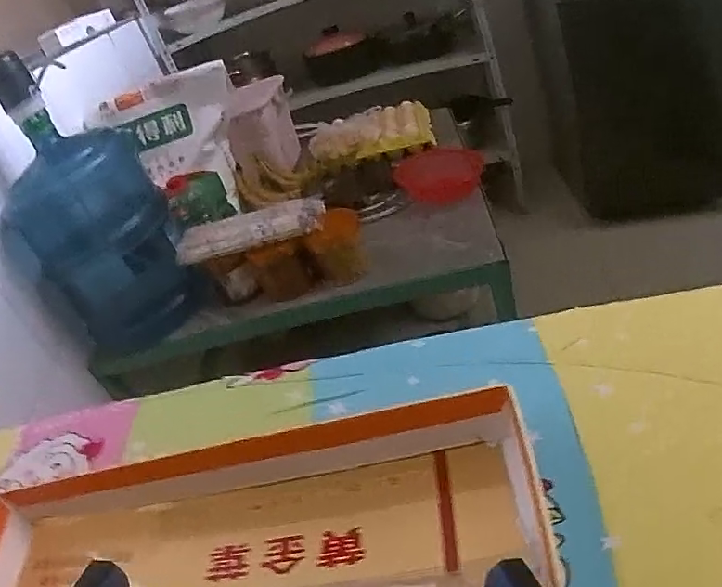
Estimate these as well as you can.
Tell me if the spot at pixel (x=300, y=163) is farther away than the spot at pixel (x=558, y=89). no
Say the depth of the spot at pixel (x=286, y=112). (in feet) ~4.7 ft
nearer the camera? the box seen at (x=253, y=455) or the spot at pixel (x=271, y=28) the box seen at (x=253, y=455)
